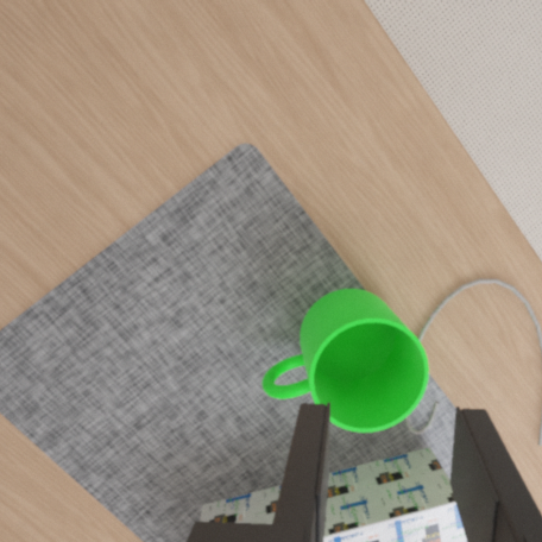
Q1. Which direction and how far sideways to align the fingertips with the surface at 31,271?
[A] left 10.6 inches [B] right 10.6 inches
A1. [A]

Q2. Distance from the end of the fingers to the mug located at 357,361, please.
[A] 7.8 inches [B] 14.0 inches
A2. [B]

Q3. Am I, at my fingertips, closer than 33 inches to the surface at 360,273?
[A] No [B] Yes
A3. [B]

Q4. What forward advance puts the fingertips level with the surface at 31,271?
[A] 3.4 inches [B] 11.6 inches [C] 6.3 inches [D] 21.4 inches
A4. [B]

